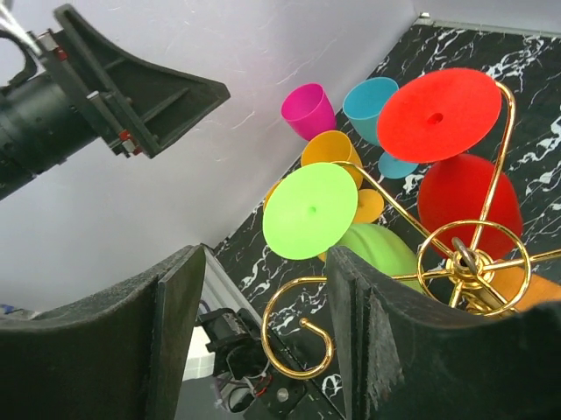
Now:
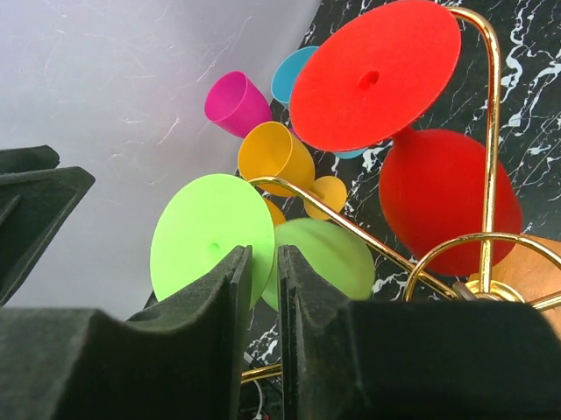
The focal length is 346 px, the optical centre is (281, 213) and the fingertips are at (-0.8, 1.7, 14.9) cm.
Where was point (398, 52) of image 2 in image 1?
[456, 104]
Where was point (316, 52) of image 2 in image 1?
[399, 90]
